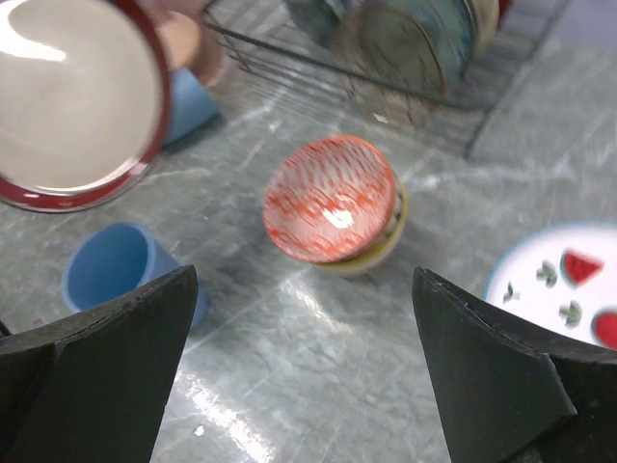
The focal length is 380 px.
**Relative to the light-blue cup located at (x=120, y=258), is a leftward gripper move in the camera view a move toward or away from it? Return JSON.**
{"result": "toward"}

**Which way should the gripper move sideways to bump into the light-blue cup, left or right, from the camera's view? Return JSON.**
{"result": "left"}

